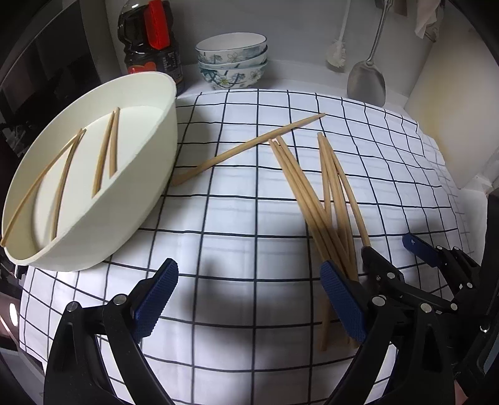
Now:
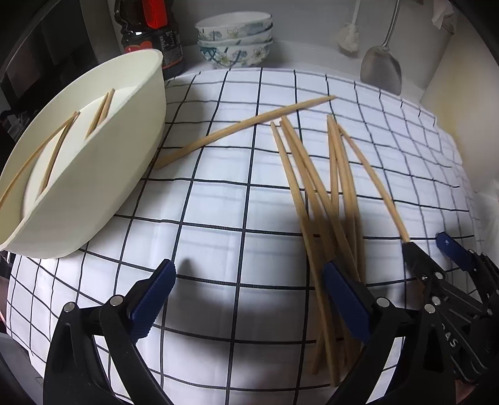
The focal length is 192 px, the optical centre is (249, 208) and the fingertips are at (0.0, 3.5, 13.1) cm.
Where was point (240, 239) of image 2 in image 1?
[253, 243]
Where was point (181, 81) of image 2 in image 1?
[185, 101]
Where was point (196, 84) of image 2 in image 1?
[199, 106]
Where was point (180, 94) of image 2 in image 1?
[185, 115]
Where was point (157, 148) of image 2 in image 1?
[172, 167]
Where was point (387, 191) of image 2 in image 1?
[372, 196]
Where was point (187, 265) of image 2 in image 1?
[212, 267]
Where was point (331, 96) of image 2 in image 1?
[321, 113]
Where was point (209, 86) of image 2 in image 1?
[212, 107]
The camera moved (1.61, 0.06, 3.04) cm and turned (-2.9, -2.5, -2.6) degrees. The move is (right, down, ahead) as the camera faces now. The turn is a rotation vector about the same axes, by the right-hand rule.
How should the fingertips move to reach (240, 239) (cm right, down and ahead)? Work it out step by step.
Match in image 1: (253, 243)
Lens distortion: small
With the camera's turn undone = (253, 243) rotated by (2.9, 2.5, 2.6) degrees = (260, 233)
Parallax in x = 260 - 240 = 20 px
Pixels from centre = 260 - 249 = 11 px
Depth = (focal length × move right - pixels from centre × move ahead) / parallax = (192 × 1.61 - 11 × 3.04) / 20 = (309.12 - 33.44) / 20 = 275.68 / 20 = 13.8 cm
Right of the camera = (x - centre x) × depth / focal length = (240 - 249) × 13.8 / 192 = -0.6 cm
Down from the camera = (y - centre y) × depth / focal length = (239 - 208) × 13.8 / 192 = 2.2 cm
From the fingertips = (right, down, depth) - fingertips = (-0.6, 2.2, 13.8) - (0.0, 3.5, 13.1) = (-0.6, -1.3, 0.7) cm
Between the fingers? maybe
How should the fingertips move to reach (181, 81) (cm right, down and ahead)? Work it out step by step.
Match in image 1: (185, 101)
Lens distortion: too large to triangulate
Depth by eye ≈ 21.9 cm
Right of the camera ≈ -9.7 cm
Down from the camera ≈ -18.4 cm
From the fingertips = (right, down, depth) - fingertips = (-9.7, -18.4, 21.9) - (0.0, 3.5, 13.1) = (-9.7, -21.9, 8.8) cm
Between the fingers? no
